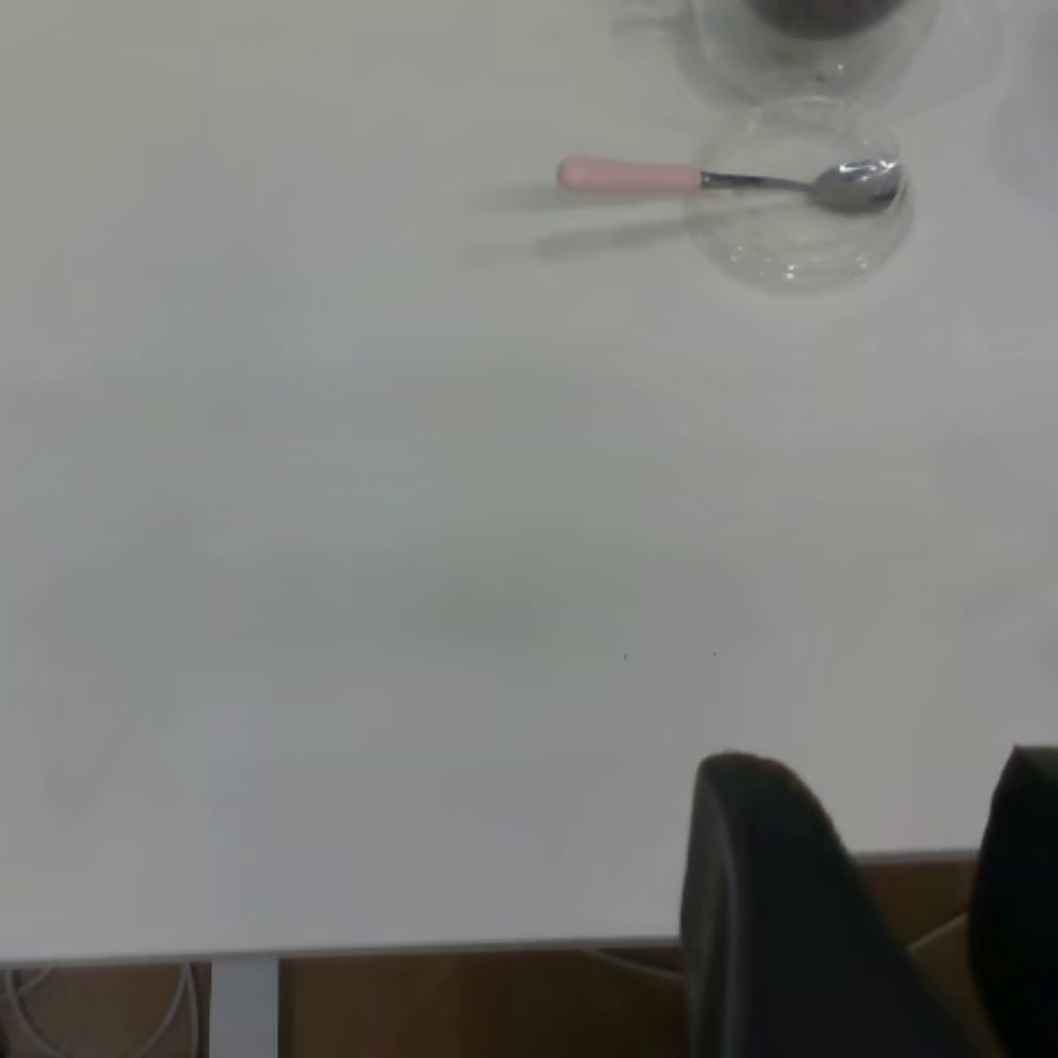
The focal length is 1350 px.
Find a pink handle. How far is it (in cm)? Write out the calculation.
Pixel: (580, 175)
Edges: (558, 173), (698, 184)
Size in the image = √((698 - 558)² + (184 - 173)²) = 140 px
True size ≈ 5.8 cm
Depth = focal length × true size / size in the image = 1350 × 5.8 / 140 = 55.9 cm
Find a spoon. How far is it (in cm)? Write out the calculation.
Pixel: (865, 186)
Edges: (558, 184), (902, 186)
Size in the image = √((902 - 558)² + (186 - 184)²) = 344 px
True size ≈ 13.9 cm
Depth = focal length × true size / size in the image = 1350 × 13.9 / 344 = 54.5 cm
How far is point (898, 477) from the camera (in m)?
0.507
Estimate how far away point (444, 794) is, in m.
0.471
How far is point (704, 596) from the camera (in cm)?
49.4
